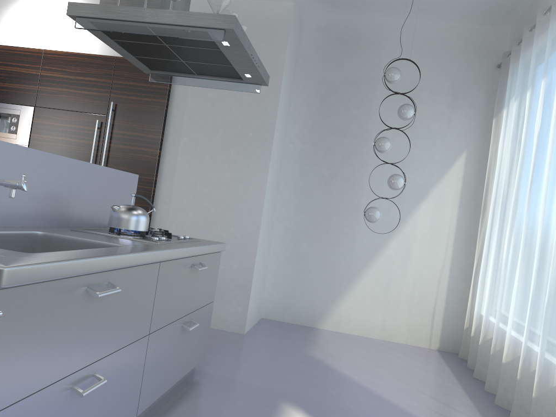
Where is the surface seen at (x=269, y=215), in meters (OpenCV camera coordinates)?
(-0.09, 0.07, 4.99)

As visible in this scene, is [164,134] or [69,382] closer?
[69,382]

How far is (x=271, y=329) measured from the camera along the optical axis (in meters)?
4.97

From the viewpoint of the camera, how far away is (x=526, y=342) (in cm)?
322

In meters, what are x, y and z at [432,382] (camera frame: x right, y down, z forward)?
(1.25, 1.41, 3.94)

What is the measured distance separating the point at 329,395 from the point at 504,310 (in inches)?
63.0

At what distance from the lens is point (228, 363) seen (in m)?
3.66

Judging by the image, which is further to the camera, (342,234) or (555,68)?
(342,234)

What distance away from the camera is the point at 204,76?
3372 millimetres

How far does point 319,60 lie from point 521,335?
11.5ft

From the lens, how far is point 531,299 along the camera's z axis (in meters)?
3.23

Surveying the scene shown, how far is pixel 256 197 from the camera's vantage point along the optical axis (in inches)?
183

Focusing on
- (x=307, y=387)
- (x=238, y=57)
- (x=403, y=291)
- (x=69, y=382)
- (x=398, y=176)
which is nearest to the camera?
(x=69, y=382)

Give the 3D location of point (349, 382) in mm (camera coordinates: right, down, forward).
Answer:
(536, 1300, 3633)

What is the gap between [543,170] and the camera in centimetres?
350

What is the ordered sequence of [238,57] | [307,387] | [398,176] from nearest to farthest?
[238,57] < [307,387] < [398,176]

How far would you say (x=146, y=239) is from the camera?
268cm

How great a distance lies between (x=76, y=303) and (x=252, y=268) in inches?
118

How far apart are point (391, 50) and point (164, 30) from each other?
352 cm

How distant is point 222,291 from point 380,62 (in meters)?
3.00

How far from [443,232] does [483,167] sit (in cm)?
80

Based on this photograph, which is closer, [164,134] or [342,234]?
[164,134]

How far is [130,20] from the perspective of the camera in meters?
2.49
